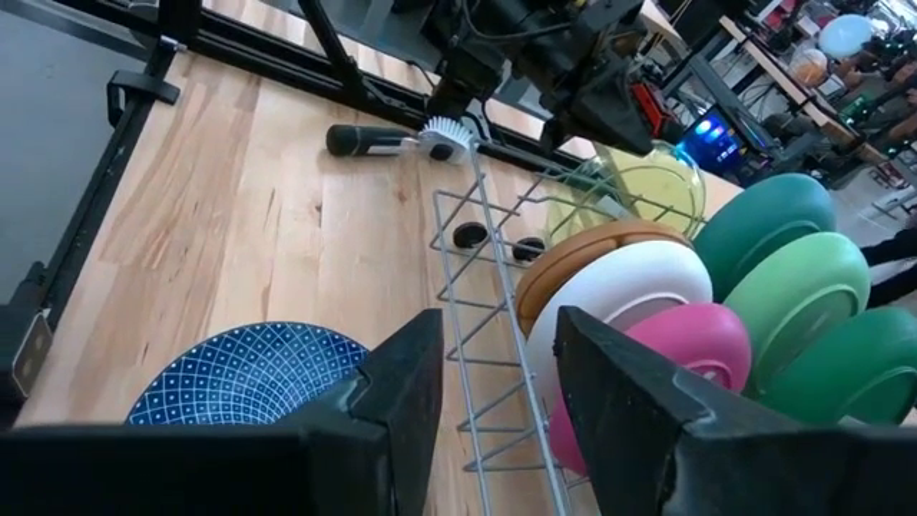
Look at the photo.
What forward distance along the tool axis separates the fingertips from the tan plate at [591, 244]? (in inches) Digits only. 11.1
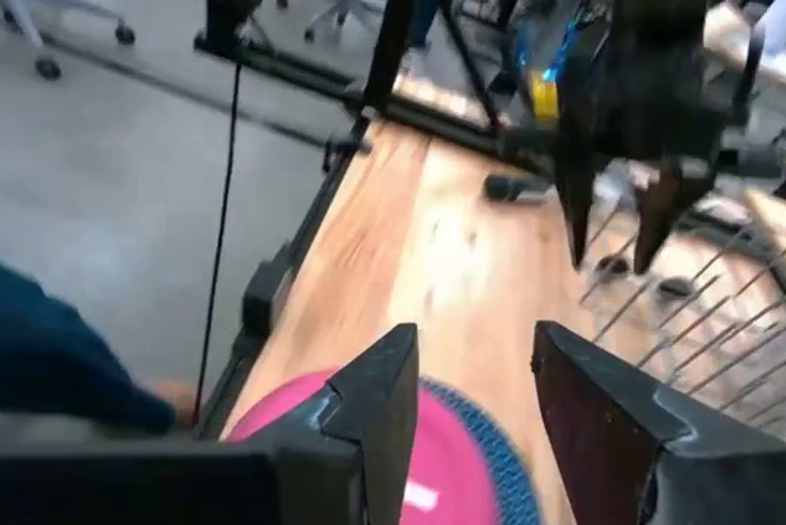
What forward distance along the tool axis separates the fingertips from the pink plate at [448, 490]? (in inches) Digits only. 5.9
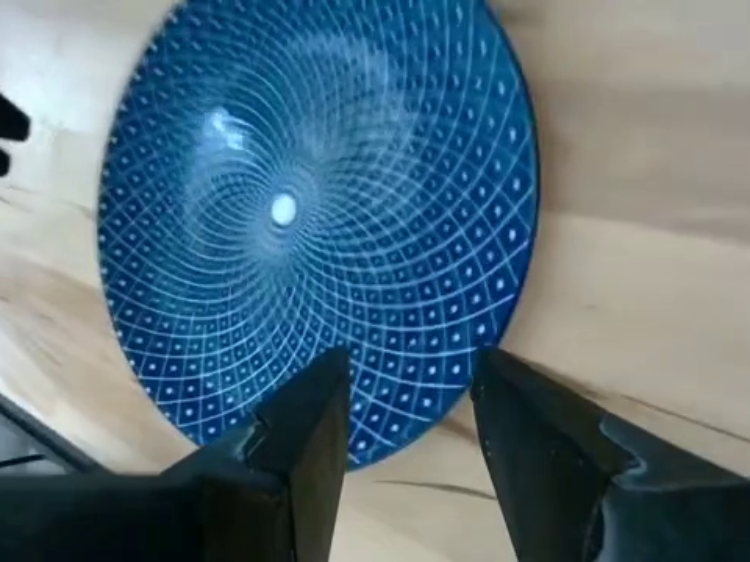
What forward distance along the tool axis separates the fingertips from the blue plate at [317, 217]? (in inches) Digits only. 4.2
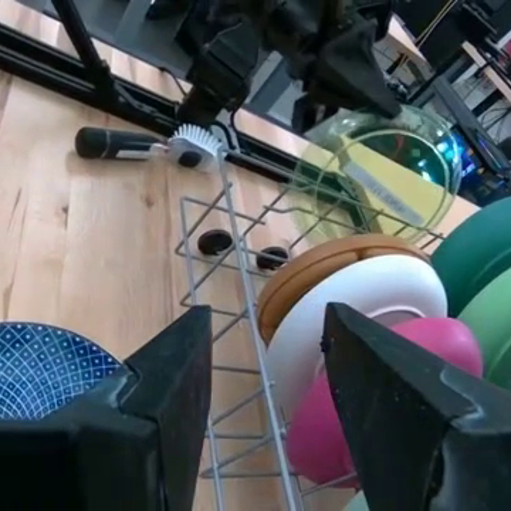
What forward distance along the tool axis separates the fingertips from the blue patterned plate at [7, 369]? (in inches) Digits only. 8.3
